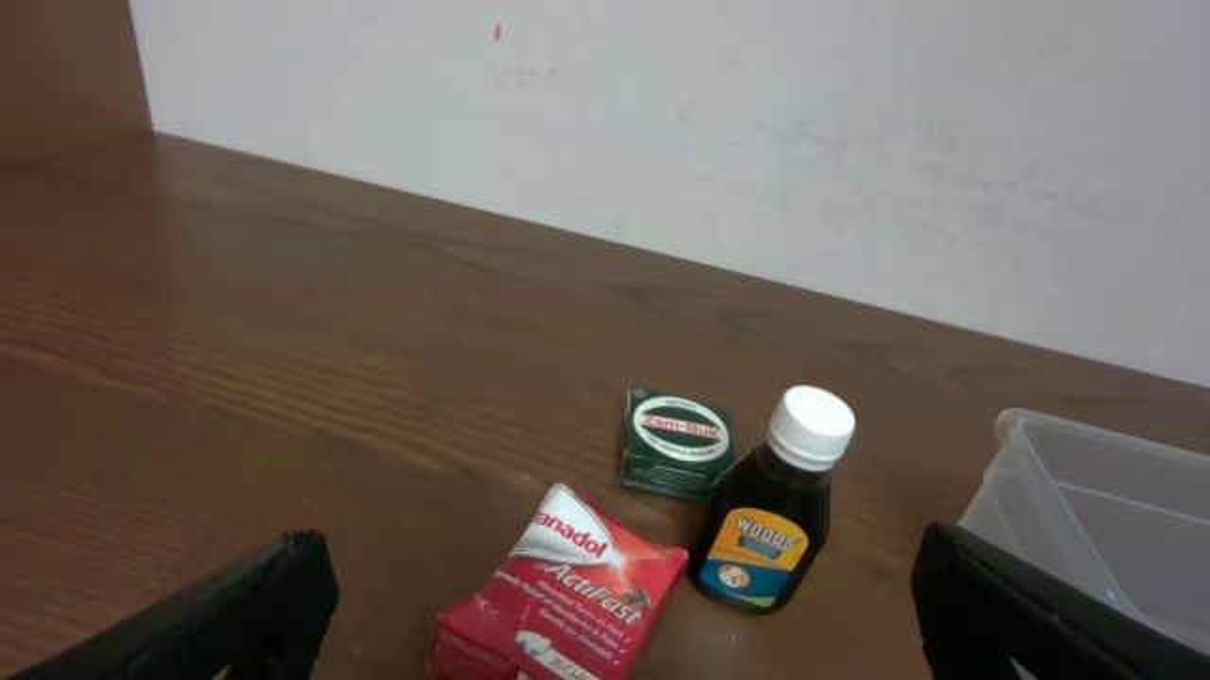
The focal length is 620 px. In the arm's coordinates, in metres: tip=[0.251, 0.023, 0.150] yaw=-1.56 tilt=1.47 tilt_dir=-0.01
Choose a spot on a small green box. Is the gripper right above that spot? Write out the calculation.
Small green box: at (679, 441)
Spot straight below the gripper: below the picture
Gap right in the picture ≈ 0.070 m
Gap up in the picture ≈ 0.196 m
Picture right, in the arm's axes = (cos(yaw), sin(yaw)) = (cos(-1.56), sin(-1.56)) = (0.011, -1.000)
Picture up, in the arm's axes = (-sin(yaw), cos(yaw)) = (1.000, 0.011)
Move = gap right × picture right + gap up × picture up = 0.070 × (0.011, -1.000) + 0.196 × (1.000, 0.011) = (0.197, -0.068) m
Target = tip + move = (0.251, 0.023) + (0.197, -0.068) = (0.448, -0.045) m
Distance to move = √(0.197² + (-0.068)²) = 0.208 m
Lined up (within 0.02 m)? 0.208 ≥ 0.02, so no
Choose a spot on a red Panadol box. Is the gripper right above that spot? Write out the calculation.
Red Panadol box: at (564, 586)
Spot straight below the gripper: below the picture
Gap right in the picture ≈ 0.011 m
Gap up in the picture ≈ 0.087 m
Picture right, in the arm's axes = (cos(yaw), sin(yaw)) = (cos(-1.56), sin(-1.56)) = (0.011, -1.000)
Picture up, in the arm's axes = (-sin(yaw), cos(yaw)) = (1.000, 0.011)
Move = gap right × picture right + gap up × picture up = 0.011 × (0.011, -1.000) + 0.087 × (1.000, 0.011) = (0.087, -0.010) m
Target = tip + move = (0.251, 0.023) + (0.087, -0.010) = (0.338, 0.013) m
Distance to move = √(0.087² + (-0.010)²) = 0.088 m
Lined up (within 0.02 m)? 0.088 ≥ 0.02, so no
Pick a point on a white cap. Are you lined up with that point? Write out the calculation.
White cap: at (813, 427)
Spot straight below the gripper: below the picture
Gap right in the picture ≈ 0.091 m
Gap up in the picture ≈ 0.115 m
Picture right, in the arm's axes = (cos(yaw), sin(yaw)) = (cos(-1.56), sin(-1.56)) = (0.011, -1.000)
Picture up, in the arm's axes = (-sin(yaw), cos(yaw)) = (1.000, 0.011)
Move = gap right × picture right + gap up × picture up = 0.091 × (0.011, -1.000) + 0.115 × (1.000, 0.011) = (0.116, -0.090) m
Target = tip + move = (0.251, 0.023) + (0.116, -0.090) = (0.367, -0.067) m
Distance to move = √(0.116² + (-0.090)²) = 0.147 m
Lined up (within 0.02 m)? 0.147 ≥ 0.02, so no
